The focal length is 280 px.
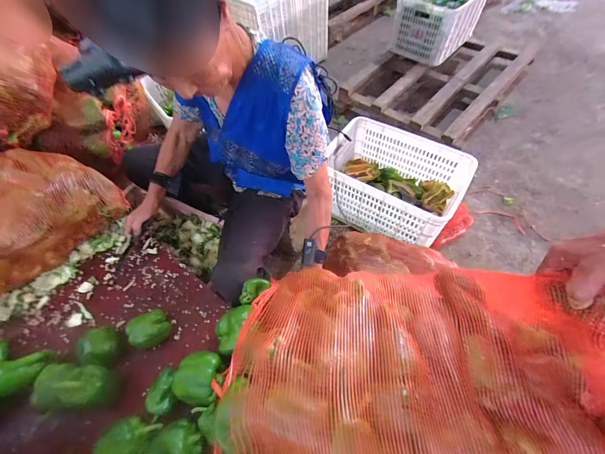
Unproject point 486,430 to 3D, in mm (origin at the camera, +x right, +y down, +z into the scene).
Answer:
(269, 297, 415)

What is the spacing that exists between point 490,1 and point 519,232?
6.205ft

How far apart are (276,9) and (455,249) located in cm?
150.4

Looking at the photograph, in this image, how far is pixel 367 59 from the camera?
6.664ft

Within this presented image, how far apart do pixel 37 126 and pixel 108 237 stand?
360 mm

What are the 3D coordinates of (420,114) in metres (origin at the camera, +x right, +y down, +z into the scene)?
(0.599, -0.572, 1.446)

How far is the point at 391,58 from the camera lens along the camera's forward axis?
64.04 inches

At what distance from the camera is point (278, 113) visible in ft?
2.038

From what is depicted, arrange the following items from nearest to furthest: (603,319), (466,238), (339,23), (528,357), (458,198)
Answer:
(603,319), (528,357), (458,198), (466,238), (339,23)

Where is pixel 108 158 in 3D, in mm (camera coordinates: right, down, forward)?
(-691, -245, 1008)

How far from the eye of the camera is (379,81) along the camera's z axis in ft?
5.479

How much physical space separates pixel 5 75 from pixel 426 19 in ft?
5.581

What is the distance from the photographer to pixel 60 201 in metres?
0.721

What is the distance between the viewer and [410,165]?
124.0 cm

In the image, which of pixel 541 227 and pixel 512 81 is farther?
pixel 512 81

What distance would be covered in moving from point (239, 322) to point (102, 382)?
28.7 cm

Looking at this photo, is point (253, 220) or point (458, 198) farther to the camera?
point (458, 198)

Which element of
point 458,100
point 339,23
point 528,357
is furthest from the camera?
point 339,23

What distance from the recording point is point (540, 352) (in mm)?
510

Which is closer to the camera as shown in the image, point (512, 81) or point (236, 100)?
point (236, 100)

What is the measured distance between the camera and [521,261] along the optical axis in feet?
3.658

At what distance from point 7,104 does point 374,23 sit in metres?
2.083

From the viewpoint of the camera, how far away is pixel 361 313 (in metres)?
0.542
